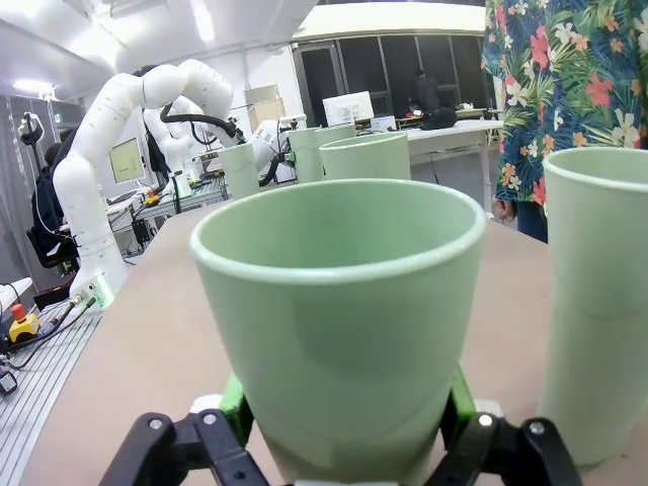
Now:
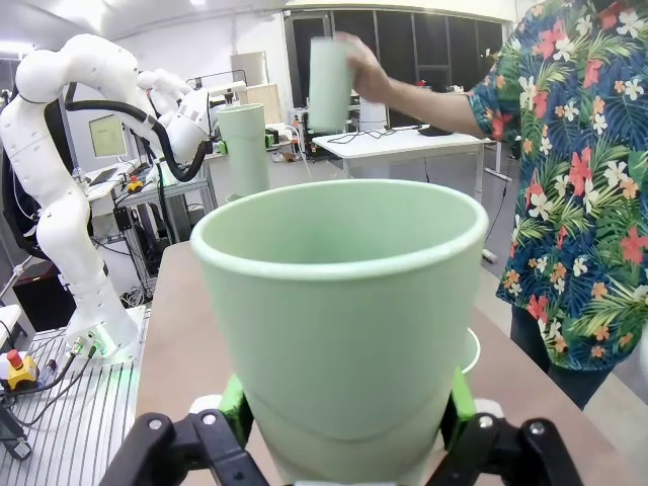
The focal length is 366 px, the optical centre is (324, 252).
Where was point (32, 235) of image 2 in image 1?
[55, 253]
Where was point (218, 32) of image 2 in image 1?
[230, 68]
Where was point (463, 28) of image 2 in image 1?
[466, 46]
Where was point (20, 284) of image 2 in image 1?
[40, 294]
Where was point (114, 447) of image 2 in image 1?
[95, 374]
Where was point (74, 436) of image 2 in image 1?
[59, 371]
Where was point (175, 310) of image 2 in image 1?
[168, 246]
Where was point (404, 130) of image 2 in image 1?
[408, 130]
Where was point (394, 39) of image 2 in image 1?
[400, 63]
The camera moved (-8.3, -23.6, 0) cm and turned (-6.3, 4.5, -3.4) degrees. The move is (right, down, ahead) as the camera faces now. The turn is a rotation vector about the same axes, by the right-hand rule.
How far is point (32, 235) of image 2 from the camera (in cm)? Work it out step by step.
In image 1: (55, 253)
Lens distortion: too large to triangulate
Estimated depth ≈ 219.5 cm
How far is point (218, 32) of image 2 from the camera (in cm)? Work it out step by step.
In image 1: (230, 68)
Lens distortion: too large to triangulate
Estimated depth ≈ 494.0 cm
